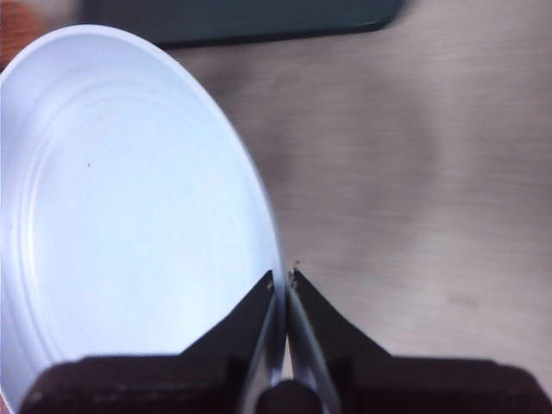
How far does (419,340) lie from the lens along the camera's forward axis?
217 mm

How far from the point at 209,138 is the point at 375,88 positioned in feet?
0.431

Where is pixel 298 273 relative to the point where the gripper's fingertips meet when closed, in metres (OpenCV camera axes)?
(0.004, -0.007, 0.004)

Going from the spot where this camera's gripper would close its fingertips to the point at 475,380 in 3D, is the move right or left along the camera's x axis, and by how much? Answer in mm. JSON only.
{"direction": "right", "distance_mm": 26}

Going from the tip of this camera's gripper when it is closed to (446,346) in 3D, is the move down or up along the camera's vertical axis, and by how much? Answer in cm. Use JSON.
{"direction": "down", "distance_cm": 4.7}

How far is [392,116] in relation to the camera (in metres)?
0.233

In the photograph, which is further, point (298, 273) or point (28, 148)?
point (28, 148)

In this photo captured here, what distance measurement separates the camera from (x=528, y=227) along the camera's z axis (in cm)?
20.2

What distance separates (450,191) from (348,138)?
6.7 centimetres

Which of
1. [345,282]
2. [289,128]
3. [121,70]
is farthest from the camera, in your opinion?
[289,128]

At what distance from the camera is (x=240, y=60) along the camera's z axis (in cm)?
27.5

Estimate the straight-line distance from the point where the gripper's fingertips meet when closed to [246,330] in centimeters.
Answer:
3.5

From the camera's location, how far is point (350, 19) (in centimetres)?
24.1

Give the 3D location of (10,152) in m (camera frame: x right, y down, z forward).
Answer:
(-0.140, -0.028, 0.201)

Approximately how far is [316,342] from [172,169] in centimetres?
10.8

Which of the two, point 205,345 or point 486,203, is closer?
point 205,345

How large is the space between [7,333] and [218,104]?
18.6 centimetres

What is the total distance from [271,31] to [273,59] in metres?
0.018

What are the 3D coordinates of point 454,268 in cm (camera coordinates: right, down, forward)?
(9.4, 3.4, 21.4)

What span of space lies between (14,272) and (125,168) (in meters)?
0.099

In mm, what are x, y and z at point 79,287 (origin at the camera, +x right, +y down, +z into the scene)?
(-106, 43, 203)

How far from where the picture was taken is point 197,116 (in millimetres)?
150

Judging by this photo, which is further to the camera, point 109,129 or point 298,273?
point 109,129

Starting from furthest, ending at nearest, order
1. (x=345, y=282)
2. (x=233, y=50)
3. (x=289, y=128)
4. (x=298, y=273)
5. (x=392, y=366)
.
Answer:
1. (x=233, y=50)
2. (x=289, y=128)
3. (x=345, y=282)
4. (x=298, y=273)
5. (x=392, y=366)

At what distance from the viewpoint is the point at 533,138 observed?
0.205 metres

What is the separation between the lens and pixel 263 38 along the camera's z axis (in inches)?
10.44

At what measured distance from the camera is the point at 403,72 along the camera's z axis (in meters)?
0.233
